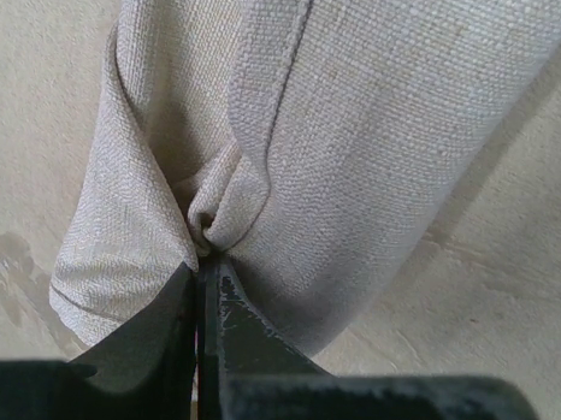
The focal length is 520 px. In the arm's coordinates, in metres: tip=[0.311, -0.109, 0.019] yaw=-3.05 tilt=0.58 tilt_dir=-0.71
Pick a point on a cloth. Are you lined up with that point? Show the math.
Cloth: at (346, 19)
Where the gripper would land: (224, 250)
Gap right in the image: about 0.033 m
Gap up in the image: about 0.070 m
Image right, in the arm's axes = (cos(yaw), sin(yaw)) = (cos(-3.05), sin(-3.05)) = (-0.996, -0.091)
Image up, in the arm's axes = (-sin(yaw), cos(yaw)) = (0.091, -0.996)
Move = gap right * image right + gap up * image up = 0.033 * (-0.996, -0.091) + 0.070 * (0.091, -0.996) = (-0.026, -0.073) m
New position = tip + move = (0.311, -0.109) + (-0.026, -0.073) = (0.285, -0.182) m
Distance to move = sqrt((-0.026)^2 + (-0.073)^2) = 0.077 m
Lined up (within 0.02 m)? 0.077 >= 0.02, so no
